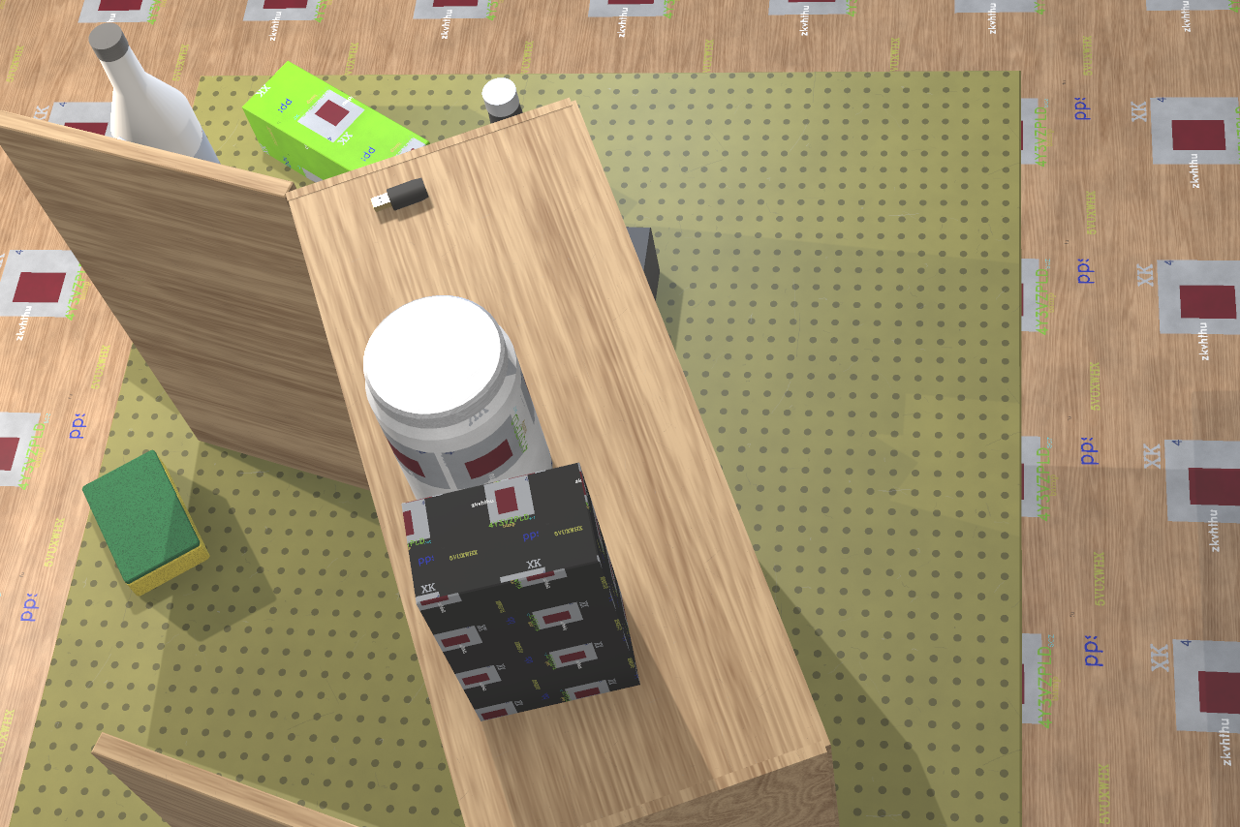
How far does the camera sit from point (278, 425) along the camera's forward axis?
1713 mm

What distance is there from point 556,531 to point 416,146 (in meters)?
0.952

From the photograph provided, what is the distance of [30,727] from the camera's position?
2.498m

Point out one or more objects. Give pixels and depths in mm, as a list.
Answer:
- sponge (145,523): 1749 mm

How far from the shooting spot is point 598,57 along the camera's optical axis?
292.1 cm

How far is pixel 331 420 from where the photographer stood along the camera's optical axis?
1.657 metres

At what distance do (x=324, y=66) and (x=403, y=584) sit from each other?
1.946 meters

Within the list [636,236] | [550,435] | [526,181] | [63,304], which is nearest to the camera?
[550,435]

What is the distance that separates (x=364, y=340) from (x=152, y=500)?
571 millimetres

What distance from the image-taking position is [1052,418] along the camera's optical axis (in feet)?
8.276

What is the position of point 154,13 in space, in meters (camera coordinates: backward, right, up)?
(-3.085, -0.743, 0.639)

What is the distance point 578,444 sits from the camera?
3.960ft

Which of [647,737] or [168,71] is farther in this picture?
[168,71]

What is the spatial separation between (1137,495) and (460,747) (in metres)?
1.533

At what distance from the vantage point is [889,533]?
1.685 metres

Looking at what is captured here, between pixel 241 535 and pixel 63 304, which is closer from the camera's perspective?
pixel 241 535

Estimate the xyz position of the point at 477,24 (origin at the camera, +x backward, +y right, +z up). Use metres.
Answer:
(-2.984, -0.221, 0.601)

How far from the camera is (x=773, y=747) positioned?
1094mm
